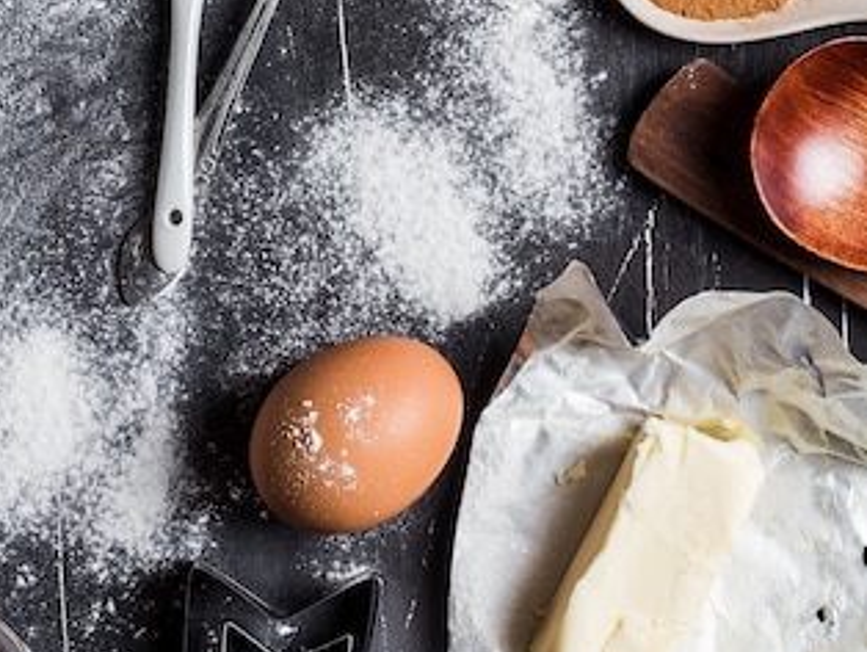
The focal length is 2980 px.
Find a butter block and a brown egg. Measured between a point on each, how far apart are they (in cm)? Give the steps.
Butter block: pixel (647, 562), depth ≈ 74.9 cm
Brown egg: pixel (357, 432), depth ≈ 73.5 cm
Difference across the image ≈ 8.1 cm
Depth difference = 74.9 - 73.5 = 1.4 cm
Distance = sqrt(difference across the image^2 + depth difference^2) = sqrt(8.1^2 + 1.4^2) = 8.2 cm
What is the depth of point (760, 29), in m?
0.778
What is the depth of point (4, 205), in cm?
78.3
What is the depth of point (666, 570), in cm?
74.9
